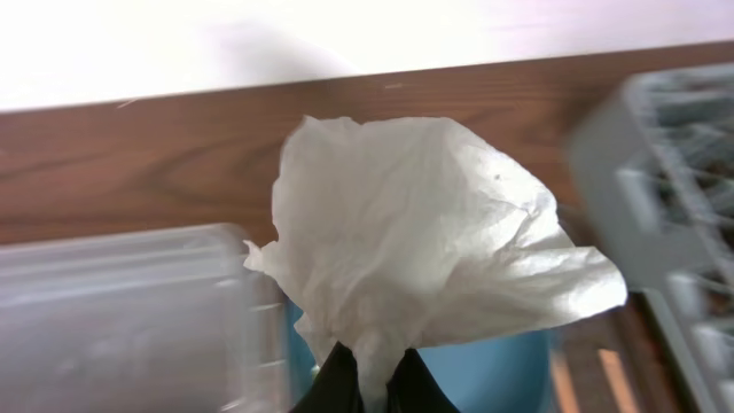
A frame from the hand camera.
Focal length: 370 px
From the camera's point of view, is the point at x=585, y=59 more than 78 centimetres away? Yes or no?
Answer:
no
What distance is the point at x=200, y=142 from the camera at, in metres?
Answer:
I'd say 0.381 metres.
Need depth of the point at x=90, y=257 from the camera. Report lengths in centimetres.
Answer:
That's 31.6 centimetres.
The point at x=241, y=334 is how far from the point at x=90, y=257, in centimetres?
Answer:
approx 14.7 centimetres
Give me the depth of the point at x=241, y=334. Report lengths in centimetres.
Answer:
About 31.0 centimetres.
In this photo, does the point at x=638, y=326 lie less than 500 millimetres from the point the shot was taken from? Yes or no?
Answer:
yes
